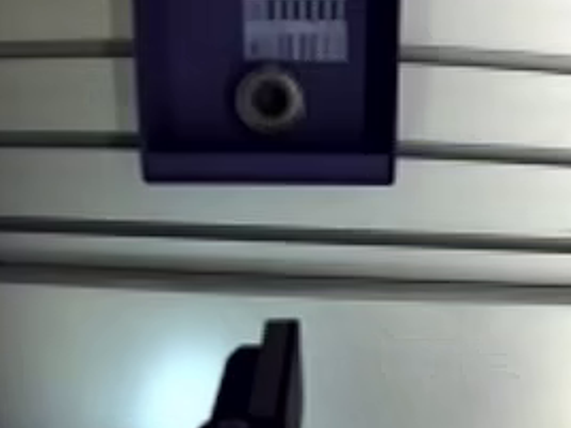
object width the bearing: 1.3 inches.
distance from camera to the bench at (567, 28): 15.6 inches.
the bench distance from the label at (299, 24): 5.3 inches.
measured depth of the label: 15.3 inches.
